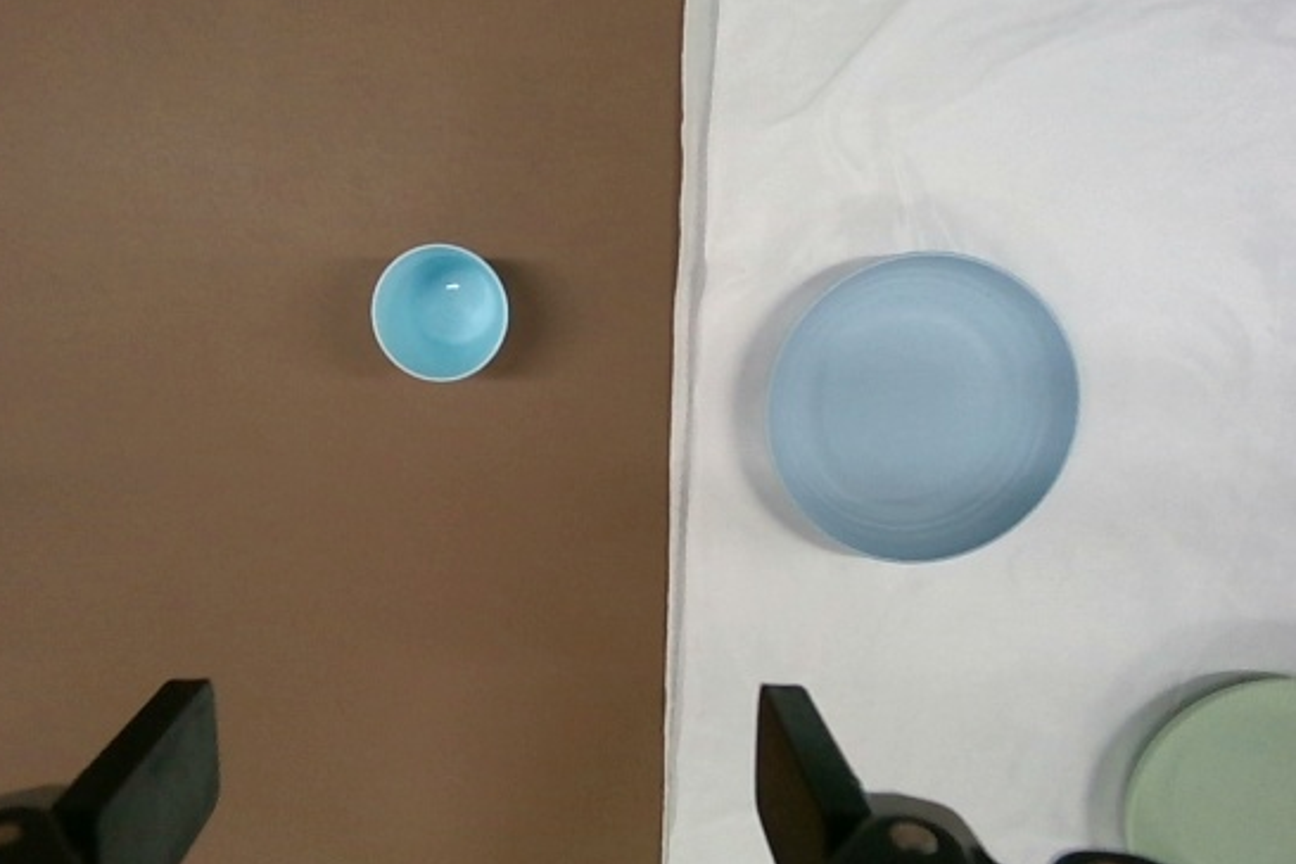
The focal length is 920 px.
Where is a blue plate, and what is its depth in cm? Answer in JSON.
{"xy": [924, 390], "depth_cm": 58.6}
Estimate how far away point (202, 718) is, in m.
0.146
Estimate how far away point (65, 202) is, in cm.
57.9
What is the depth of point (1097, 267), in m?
0.581
